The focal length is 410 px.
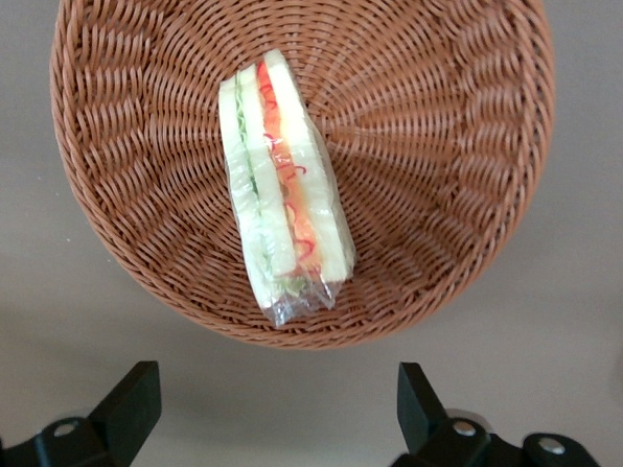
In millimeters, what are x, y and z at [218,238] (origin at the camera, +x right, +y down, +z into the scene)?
(-70, 4, 309)

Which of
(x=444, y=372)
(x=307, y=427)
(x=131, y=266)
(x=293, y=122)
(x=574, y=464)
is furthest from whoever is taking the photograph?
(x=307, y=427)

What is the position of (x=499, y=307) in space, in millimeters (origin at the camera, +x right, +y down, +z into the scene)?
(150, 59, 321)

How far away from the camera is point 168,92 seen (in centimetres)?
27.4

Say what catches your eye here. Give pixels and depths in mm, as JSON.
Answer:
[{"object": "reddish-brown wicker basket", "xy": [445, 139], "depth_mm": 272}, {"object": "sandwich", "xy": [282, 190], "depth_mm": 209}]

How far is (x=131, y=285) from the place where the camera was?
339 millimetres

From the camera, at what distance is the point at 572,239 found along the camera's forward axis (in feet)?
0.978

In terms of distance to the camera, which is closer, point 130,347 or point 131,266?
point 131,266

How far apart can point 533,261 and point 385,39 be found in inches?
7.70

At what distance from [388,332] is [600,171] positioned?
185mm

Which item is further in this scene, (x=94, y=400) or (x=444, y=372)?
(x=94, y=400)

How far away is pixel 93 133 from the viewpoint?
10.19 inches

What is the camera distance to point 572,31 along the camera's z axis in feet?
0.829

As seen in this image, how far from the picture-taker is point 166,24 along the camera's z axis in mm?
261

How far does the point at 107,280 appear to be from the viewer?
0.338 meters

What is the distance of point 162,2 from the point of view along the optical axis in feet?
0.829

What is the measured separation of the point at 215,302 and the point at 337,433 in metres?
0.187

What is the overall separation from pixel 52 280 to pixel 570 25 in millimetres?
426
